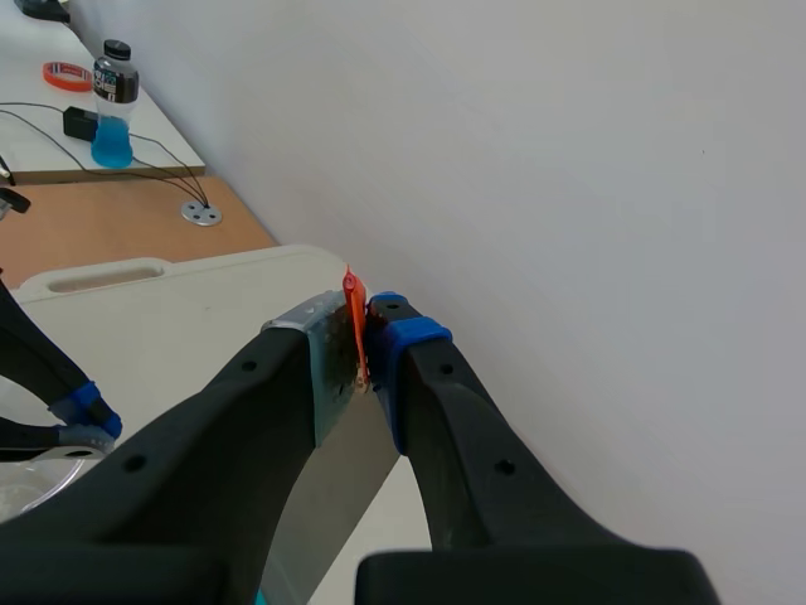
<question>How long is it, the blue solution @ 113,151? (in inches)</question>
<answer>4</answer>
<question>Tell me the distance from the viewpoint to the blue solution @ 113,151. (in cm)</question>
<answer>91</answer>
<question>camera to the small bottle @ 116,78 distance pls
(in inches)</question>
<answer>32</answer>
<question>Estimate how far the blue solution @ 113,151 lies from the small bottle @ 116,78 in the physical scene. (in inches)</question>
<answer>6</answer>
